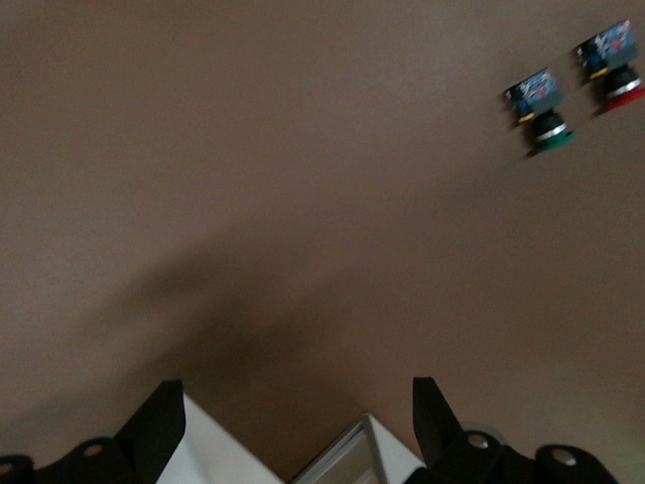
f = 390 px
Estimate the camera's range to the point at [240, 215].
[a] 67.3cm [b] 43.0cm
b
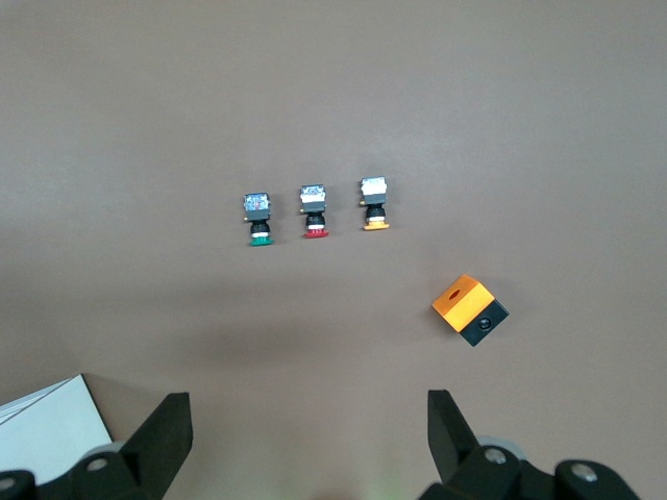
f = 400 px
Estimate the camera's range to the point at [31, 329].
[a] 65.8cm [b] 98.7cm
a
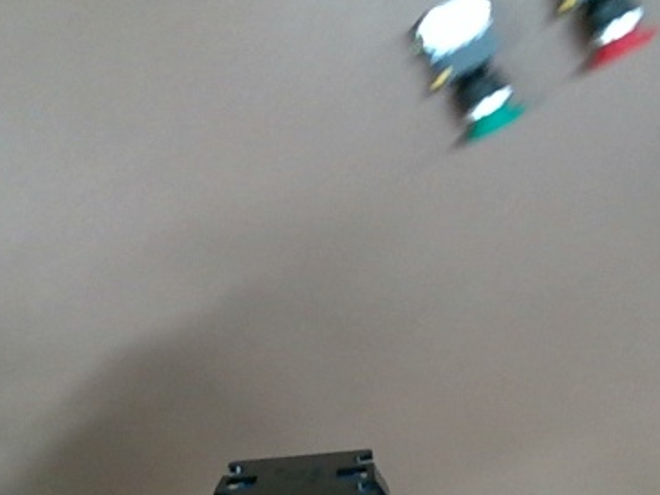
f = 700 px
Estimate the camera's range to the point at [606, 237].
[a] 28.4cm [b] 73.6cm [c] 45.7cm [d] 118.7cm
c
